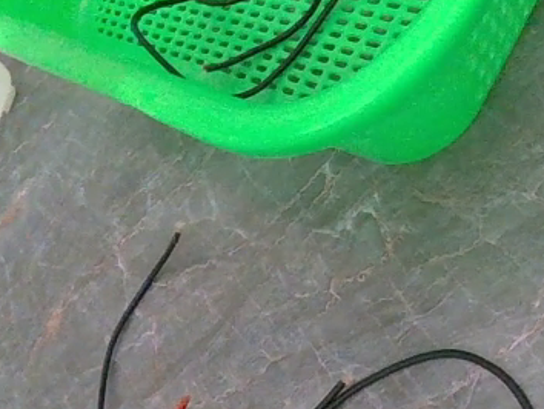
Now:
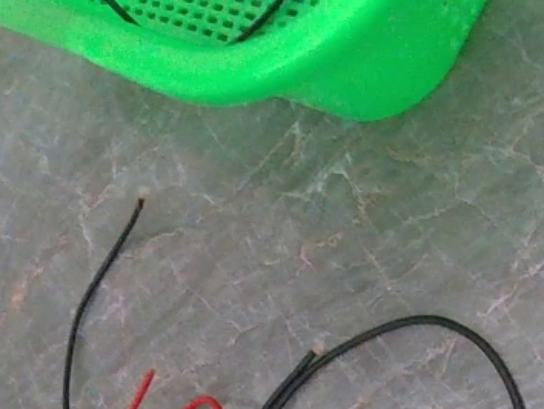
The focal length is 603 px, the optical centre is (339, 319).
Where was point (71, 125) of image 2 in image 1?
[107, 159]
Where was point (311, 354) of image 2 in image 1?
[340, 384]
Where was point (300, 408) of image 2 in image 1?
out of view
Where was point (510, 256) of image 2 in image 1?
[532, 294]
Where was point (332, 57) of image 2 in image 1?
[374, 119]
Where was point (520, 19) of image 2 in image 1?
[541, 71]
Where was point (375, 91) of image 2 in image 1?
[406, 139]
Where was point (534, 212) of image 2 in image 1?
out of view
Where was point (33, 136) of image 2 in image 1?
[70, 168]
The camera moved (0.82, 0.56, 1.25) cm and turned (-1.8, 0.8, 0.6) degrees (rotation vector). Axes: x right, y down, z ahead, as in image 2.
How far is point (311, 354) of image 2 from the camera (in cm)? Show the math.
Match in image 1: (340, 384)
Lens distortion: small
With the camera's turn undone = (340, 384) rotated by (1.8, -0.8, -0.6) degrees = (332, 365)
Disparity in x = 332 - 311 = 21 px
Pixels from centre = 332 - 339 = -7 px
Depth = (focal length * move right - pixels from centre * move ahead) / disparity = (603 * 0.82 - (-7) * 1.25) / 21 = (494.46 - (-8.75)) / 21 = 503.21 / 21 = 24.0 cm
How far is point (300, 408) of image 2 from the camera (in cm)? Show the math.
Match in image 1: out of view, so can't triangulate
Estimated depth ~ 24.3 cm
